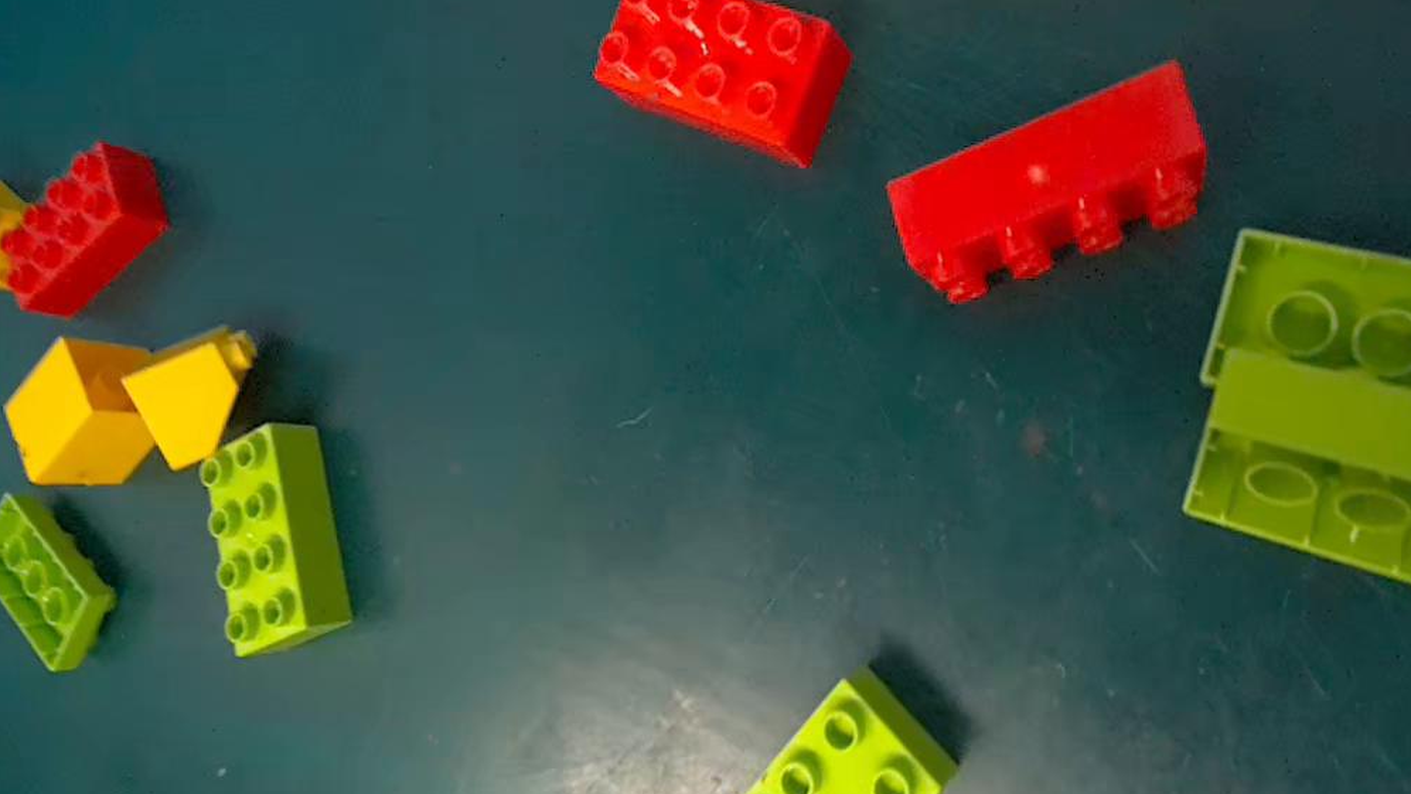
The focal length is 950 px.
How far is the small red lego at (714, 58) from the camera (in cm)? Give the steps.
Real size ≈ 6.7 cm
Edges: (613, 22), (834, 102)
Size in the image = √((834 - 613)² + (102 - 22)²) = 235 px
Distance = focal length × real size / size in the image = 950 × 6.7 / 235 = 27.1 cm
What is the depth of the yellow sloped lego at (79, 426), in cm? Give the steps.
Real size ≈ 4.9 cm
Edges: (79, 340), (79, 484)
Size in the image = 484 - 340 = 144 px
Distance = focal length × real size / size in the image = 950 × 4.9 / 144 = 32.3 cm
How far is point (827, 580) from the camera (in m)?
0.25
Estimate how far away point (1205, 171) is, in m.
0.20
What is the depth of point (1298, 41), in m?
0.21
